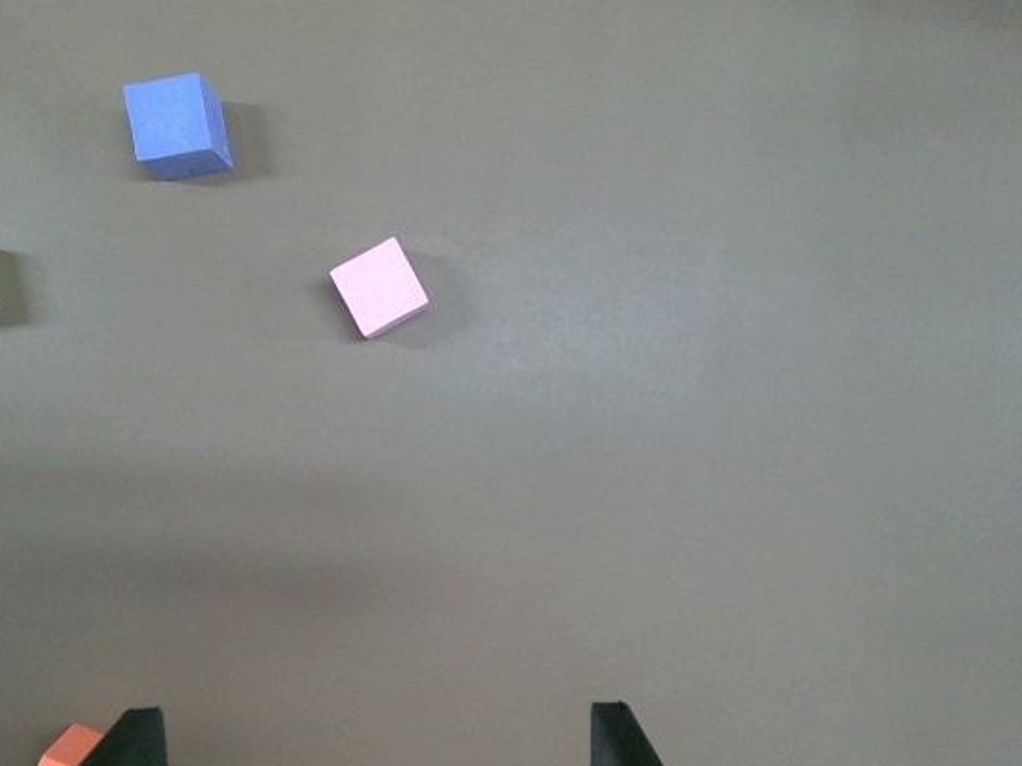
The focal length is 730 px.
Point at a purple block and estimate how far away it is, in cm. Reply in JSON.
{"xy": [176, 126], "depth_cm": 57.2}
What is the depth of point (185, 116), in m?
0.571
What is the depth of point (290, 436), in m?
0.652
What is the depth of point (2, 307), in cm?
64.4
